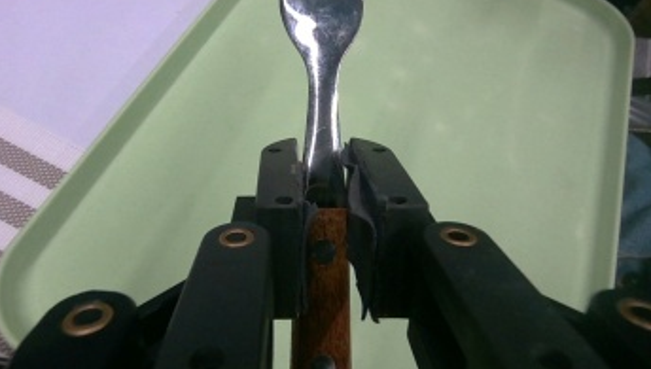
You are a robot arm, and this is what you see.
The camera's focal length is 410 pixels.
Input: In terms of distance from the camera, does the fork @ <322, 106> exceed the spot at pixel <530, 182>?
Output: No
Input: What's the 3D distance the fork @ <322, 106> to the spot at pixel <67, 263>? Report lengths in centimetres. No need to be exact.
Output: 14 cm
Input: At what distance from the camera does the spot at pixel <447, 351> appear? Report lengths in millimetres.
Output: 71 mm
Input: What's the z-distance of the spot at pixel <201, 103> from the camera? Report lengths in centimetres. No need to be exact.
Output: 23 cm
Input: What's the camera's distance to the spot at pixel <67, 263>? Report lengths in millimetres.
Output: 174 mm
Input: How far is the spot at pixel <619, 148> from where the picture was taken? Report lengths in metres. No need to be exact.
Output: 0.27 m
